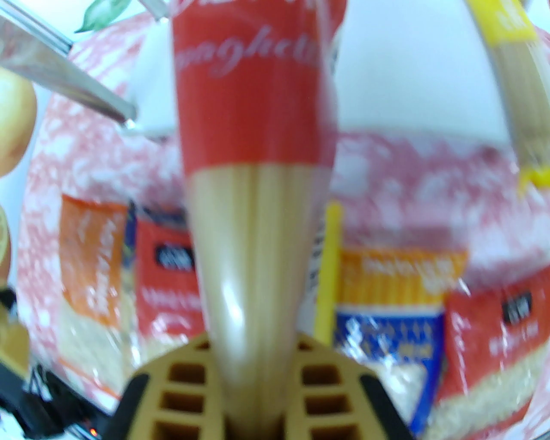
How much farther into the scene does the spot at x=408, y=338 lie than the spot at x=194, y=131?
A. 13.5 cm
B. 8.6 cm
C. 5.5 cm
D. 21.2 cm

A

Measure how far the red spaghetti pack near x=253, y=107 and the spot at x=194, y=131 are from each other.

1.2 cm

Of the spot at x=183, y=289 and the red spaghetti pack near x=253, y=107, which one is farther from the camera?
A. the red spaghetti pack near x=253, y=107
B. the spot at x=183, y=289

B

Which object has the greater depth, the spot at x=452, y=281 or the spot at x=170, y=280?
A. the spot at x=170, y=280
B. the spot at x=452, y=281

A

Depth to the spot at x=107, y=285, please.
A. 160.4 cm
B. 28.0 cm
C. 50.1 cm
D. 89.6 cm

B

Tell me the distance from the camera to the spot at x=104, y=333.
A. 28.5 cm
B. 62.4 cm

A

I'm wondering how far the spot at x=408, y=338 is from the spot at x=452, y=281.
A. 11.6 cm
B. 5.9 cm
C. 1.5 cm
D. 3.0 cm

B

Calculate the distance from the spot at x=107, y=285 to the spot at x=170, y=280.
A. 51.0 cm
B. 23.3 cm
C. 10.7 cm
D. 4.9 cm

C

